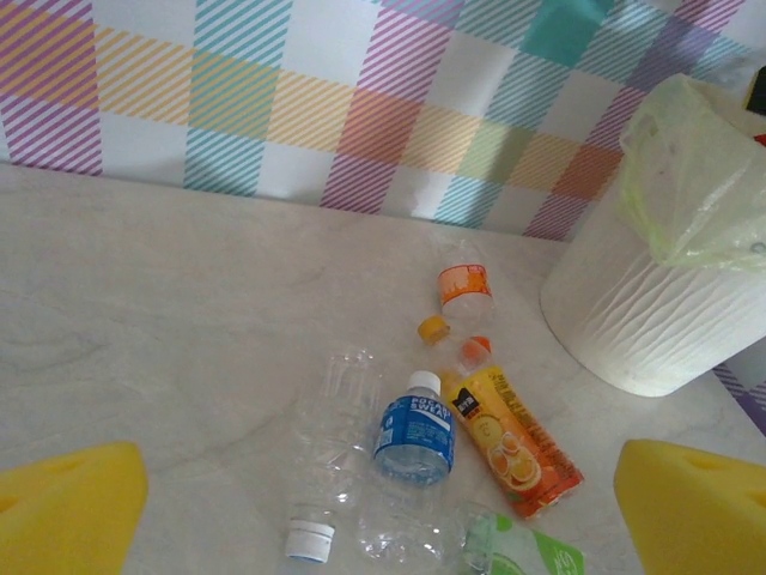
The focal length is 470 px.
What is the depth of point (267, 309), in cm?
48.0
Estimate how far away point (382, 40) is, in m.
0.50
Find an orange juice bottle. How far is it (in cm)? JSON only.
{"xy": [533, 472], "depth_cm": 38.5}
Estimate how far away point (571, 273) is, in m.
0.59
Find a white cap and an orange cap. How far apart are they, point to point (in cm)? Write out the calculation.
White cap: pixel (309, 539), depth ≈ 31.4 cm
Orange cap: pixel (435, 328), depth ≈ 48.4 cm
Gap in the image plane ≈ 16.5 cm
Depth gap = 48.4 - 31.4 = 17.0 cm
Total distance = √(gap in the image plane² + depth gap²) = √(16.5² + 17.0²) = 23.7 cm
